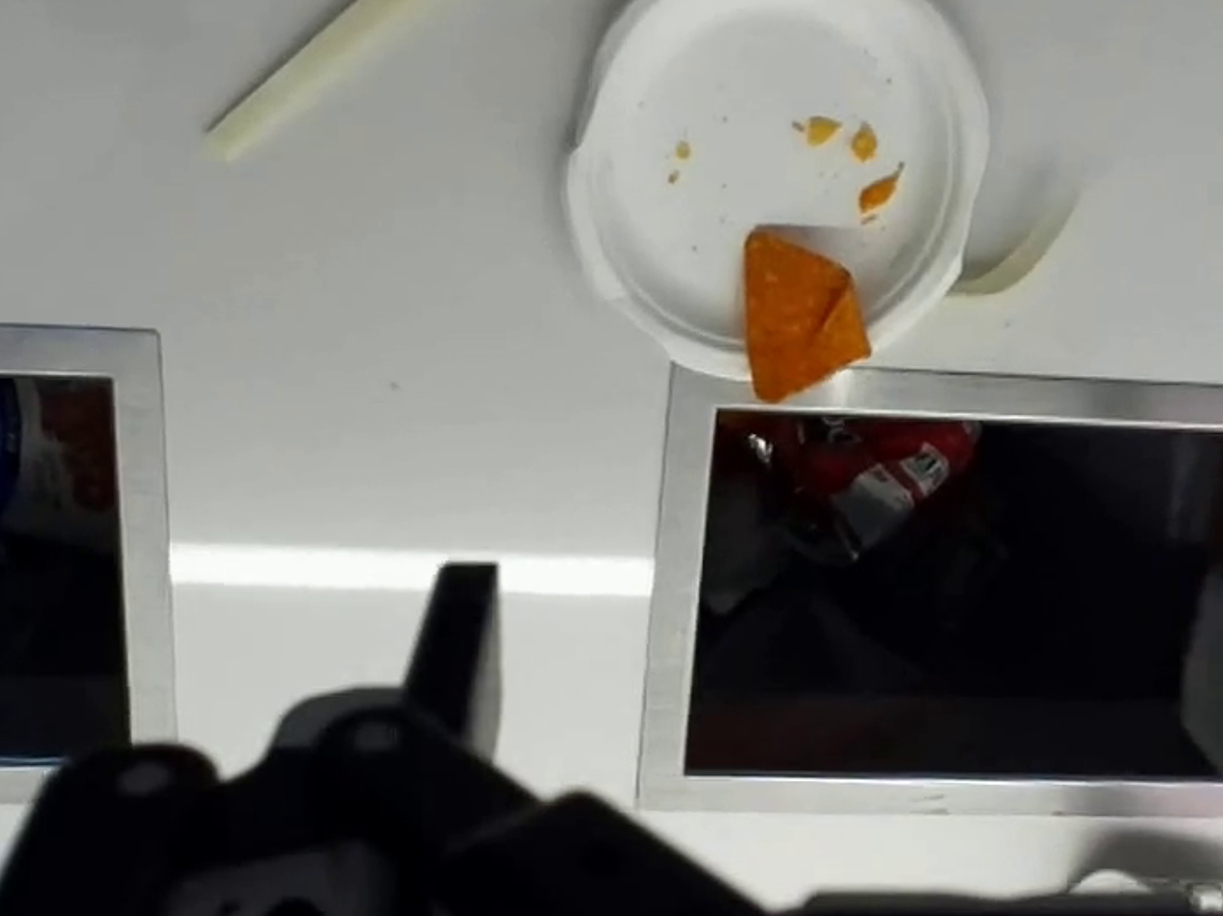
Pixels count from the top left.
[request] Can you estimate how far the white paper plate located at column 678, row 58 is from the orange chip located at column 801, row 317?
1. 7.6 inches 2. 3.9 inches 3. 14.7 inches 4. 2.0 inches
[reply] 2
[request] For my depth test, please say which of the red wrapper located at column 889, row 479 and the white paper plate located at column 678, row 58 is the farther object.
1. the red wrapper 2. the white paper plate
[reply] 1
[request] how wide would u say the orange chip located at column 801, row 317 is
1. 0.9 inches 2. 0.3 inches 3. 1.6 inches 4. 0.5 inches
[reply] 3
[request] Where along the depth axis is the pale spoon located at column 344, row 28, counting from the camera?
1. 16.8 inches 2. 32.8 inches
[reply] 1
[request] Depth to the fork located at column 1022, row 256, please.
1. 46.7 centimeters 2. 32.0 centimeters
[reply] 1
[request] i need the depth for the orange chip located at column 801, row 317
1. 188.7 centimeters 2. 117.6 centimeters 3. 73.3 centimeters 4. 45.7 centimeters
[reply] 4
